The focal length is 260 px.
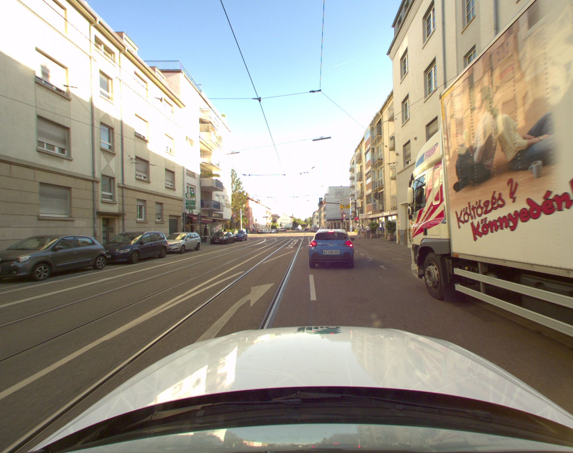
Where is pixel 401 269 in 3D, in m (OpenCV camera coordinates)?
(4.14, 1.51, 8.95)

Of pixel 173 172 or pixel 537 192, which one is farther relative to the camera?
pixel 173 172

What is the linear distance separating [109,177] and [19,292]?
1264cm

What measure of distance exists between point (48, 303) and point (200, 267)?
201 inches

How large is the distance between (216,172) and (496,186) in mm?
39038

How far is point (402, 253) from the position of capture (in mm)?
13283

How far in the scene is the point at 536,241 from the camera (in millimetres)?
2601

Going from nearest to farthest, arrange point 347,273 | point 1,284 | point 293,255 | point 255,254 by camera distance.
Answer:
point 347,273 → point 1,284 → point 293,255 → point 255,254

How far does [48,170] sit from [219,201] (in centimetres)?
2579

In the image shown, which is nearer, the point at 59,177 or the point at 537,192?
the point at 537,192

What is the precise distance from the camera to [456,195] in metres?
4.08

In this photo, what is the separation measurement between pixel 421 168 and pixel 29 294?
34.0 feet

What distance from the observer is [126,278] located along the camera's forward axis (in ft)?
30.5

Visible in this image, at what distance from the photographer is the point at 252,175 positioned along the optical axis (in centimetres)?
2039

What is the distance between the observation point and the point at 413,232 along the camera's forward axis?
20.3 feet

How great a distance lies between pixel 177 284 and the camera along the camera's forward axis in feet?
25.6

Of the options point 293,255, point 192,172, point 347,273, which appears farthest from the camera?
point 192,172

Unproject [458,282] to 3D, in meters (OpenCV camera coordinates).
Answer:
(3.06, 0.98, 4.35)

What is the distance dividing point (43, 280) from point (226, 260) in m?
6.31

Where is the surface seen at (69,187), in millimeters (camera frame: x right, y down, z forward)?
(-11739, -2131, 15843)

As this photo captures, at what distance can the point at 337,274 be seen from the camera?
27.0 feet

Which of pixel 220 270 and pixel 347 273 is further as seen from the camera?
pixel 220 270

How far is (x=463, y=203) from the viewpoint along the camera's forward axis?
392cm
